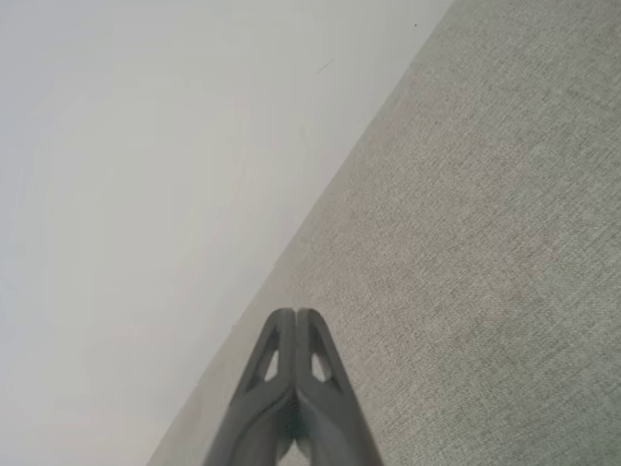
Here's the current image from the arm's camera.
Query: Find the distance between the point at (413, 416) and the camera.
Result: roughly 0.193 m
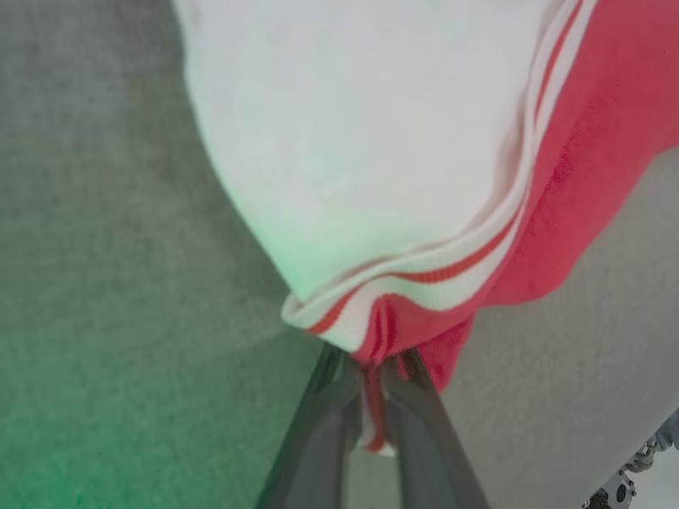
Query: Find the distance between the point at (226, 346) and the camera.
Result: roughly 0.101 m
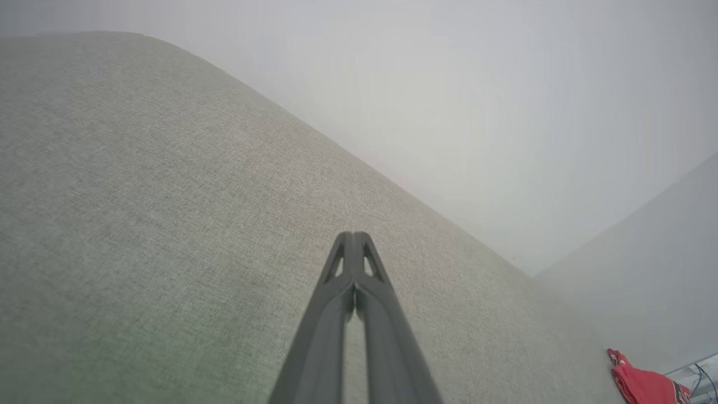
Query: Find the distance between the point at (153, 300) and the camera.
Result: roughly 0.148 m
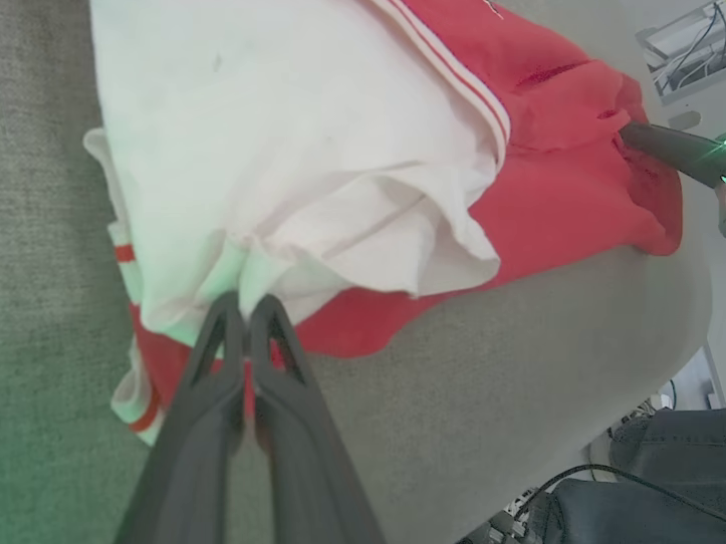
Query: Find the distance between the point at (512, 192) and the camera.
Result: roughly 0.258 m
